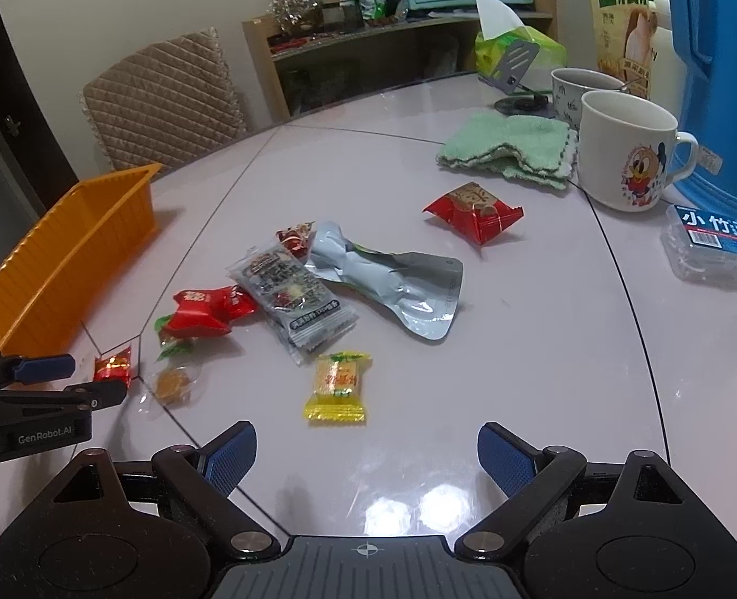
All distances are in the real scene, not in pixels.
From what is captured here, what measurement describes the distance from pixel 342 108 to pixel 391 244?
35.2 cm

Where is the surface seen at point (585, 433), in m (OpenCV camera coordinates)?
(0.111, 0.066, 0.171)

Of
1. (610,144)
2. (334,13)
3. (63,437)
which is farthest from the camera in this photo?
(334,13)

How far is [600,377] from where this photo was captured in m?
0.190

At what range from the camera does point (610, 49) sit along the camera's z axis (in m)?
0.373

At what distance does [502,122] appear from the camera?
0.370 metres

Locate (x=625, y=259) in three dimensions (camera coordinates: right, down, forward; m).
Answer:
(0.187, -0.033, 0.244)

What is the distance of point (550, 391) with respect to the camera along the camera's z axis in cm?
19.2

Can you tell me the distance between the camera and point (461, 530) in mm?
154

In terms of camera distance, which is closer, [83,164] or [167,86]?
[167,86]

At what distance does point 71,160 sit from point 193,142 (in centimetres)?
54.9

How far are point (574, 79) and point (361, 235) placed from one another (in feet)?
1.066

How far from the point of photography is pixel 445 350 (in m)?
0.223

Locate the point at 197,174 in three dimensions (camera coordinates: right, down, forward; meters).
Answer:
(-0.232, -0.174, 0.487)

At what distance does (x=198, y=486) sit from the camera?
69 mm

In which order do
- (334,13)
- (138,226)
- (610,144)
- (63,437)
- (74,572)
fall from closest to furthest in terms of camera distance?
(74,572), (63,437), (610,144), (138,226), (334,13)

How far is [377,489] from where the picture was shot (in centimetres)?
17.5

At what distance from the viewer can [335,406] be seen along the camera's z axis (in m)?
0.204

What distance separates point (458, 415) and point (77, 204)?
548 millimetres

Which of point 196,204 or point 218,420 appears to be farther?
point 196,204

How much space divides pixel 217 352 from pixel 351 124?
361mm

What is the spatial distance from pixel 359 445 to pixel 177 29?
4.383 feet

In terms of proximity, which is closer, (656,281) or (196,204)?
(656,281)
